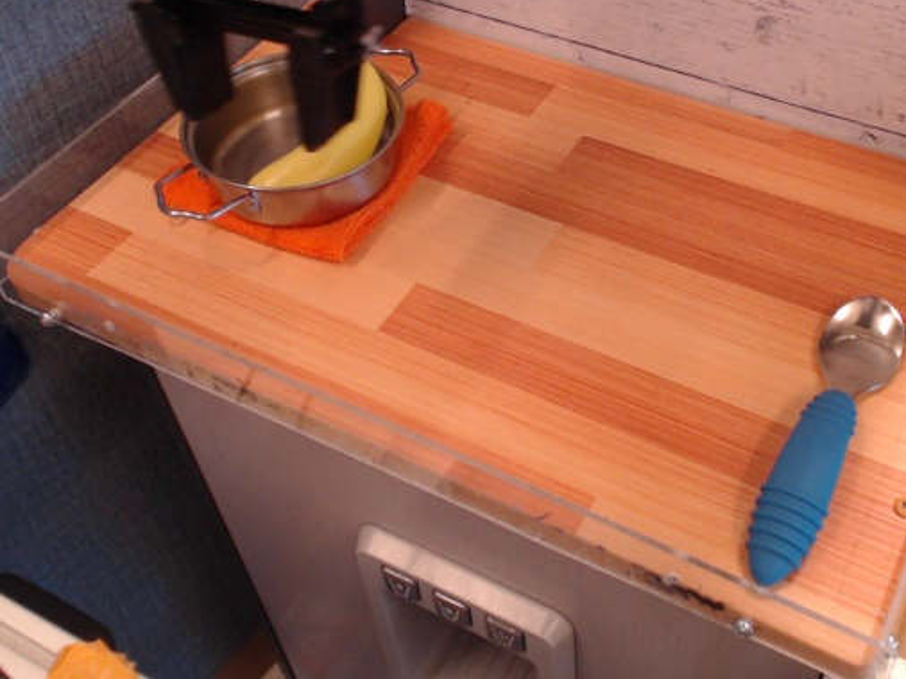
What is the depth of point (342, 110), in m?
0.40
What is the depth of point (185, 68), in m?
0.40
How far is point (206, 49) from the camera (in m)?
0.41
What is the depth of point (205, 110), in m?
0.42
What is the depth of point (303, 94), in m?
0.38
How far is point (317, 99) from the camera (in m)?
0.38
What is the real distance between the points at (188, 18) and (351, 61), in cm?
6.6
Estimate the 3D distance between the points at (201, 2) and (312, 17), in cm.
4.9
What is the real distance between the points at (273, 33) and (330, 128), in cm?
3.8
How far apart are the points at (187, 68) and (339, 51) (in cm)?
7.1
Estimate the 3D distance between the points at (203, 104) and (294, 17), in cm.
6.4
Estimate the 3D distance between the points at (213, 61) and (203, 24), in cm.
2.6
